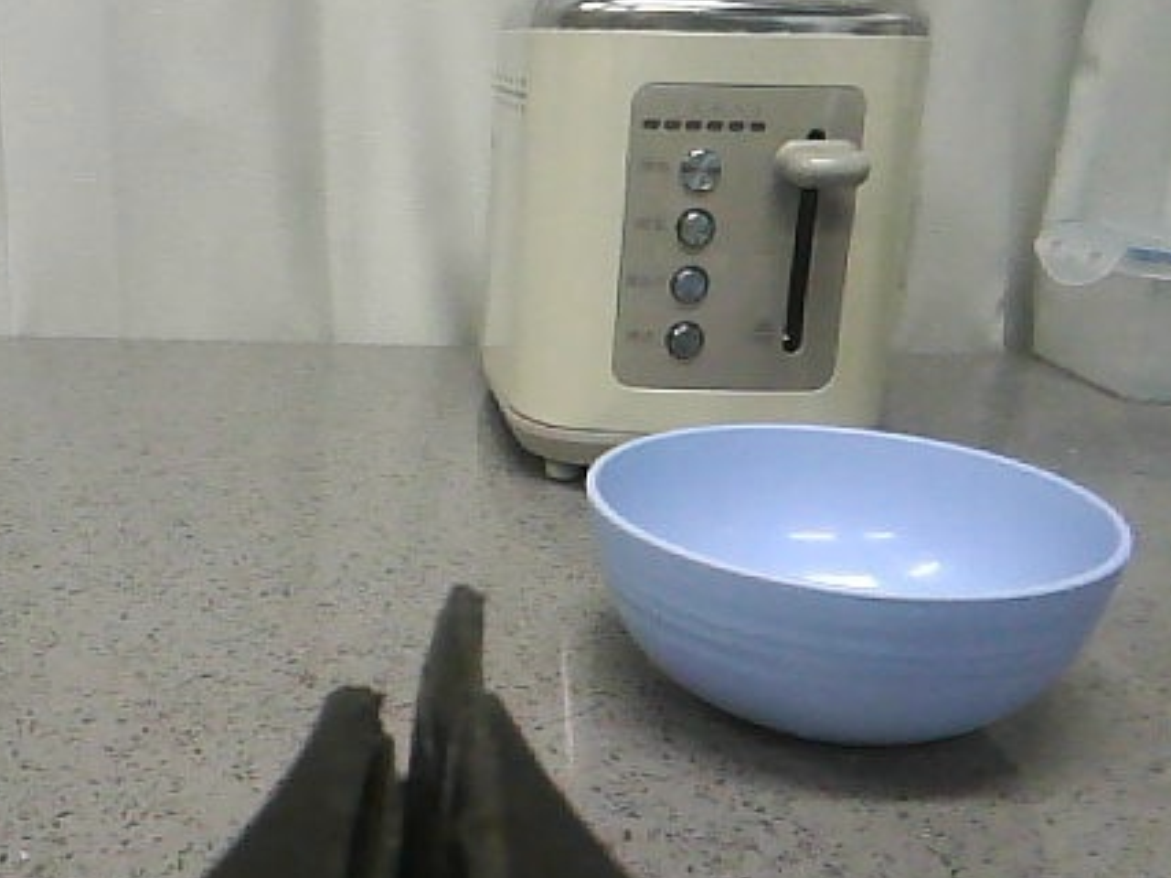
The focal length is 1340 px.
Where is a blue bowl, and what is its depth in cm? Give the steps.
Location: (963, 618)
Opposite edges: (607, 584), (1114, 584)
Size in the image = 1114 - 607 = 507 px
Actual size: about 11.5 cm
Distance from the camera = focal length * actual size / size in the image = 1340 * 11.5 / 507 = 30.4 cm
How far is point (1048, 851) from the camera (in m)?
0.300
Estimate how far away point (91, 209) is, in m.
0.754
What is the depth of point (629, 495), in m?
0.387
